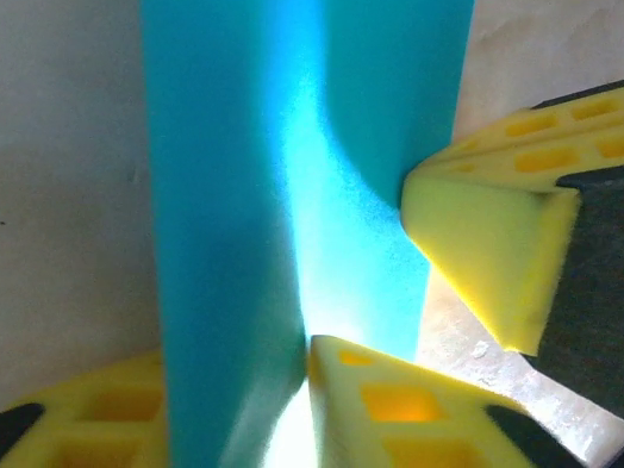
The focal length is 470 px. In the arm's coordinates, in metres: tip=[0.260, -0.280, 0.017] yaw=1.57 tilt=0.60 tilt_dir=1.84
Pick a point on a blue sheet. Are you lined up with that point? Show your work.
Blue sheet: pixel (306, 18)
Spot straight below the gripper: (261, 357)
Error right in the picture ~ 0.006 m
Error up in the picture ~ 0.064 m
Picture right, in the arm's axes = (cos(yaw), sin(yaw)) = (cos(1.57), sin(1.57)) = (0.001, 1.000)
Picture up, in the arm's axes = (-sin(yaw), cos(yaw)) = (-1.000, 0.001)
Move = error right * picture right + error up * picture up = 0.006 * (0.001, 1.000) + 0.064 * (-1.000, 0.001) = (-0.064, 0.006) m
Goal = tip + move = (0.260, -0.280) + (-0.064, 0.006) = (0.196, -0.274) m
Distance to move = sqrt((-0.064)**2 + 0.006**2) = 0.064 m
Lined up (within 0.02 m)? 0.064 >= 0.02, so no
